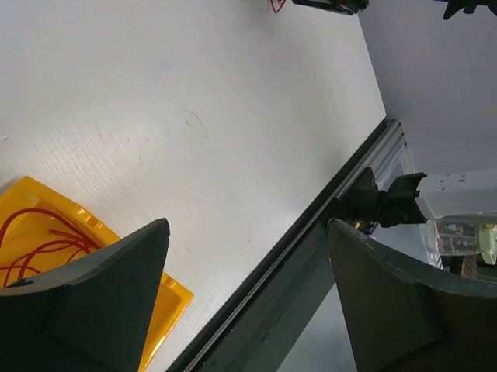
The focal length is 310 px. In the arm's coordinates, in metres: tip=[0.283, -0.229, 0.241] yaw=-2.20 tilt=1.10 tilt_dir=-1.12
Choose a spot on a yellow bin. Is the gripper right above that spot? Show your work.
Yellow bin: pixel (28, 230)
Spot straight below the gripper: (103, 211)
Gap right in the image ≈ -0.065 m
Gap up in the image ≈ -0.014 m
Image right, in the arm's axes = (cos(yaw), sin(yaw)) = (cos(-2.20), sin(-2.20)) = (-0.589, -0.808)
Image up, in the arm's axes = (-sin(yaw), cos(yaw)) = (0.808, -0.589)
Move = gap right × image right + gap up × image up = -0.065 × (-0.589, -0.808) + (-0.014) × (0.808, -0.589) = (0.027, 0.061) m
Target = tip + move = (0.283, -0.229) + (0.027, 0.061) = (0.310, -0.168) m
Length of the move = √(0.027² + 0.061²) = 0.067 m
Lined up (within 0.02 m)? 0.067 ≥ 0.02, so no
